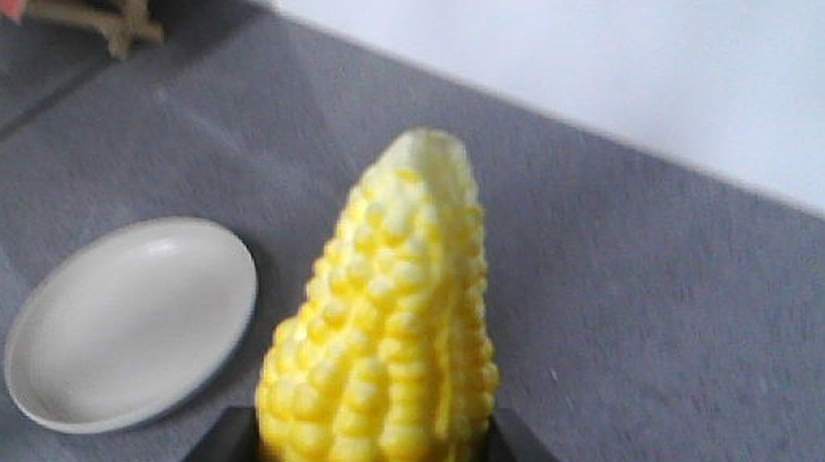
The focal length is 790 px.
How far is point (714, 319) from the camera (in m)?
0.492
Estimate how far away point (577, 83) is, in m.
0.615
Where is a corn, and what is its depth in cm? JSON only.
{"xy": [377, 385], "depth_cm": 10.0}
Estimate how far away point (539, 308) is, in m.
0.535
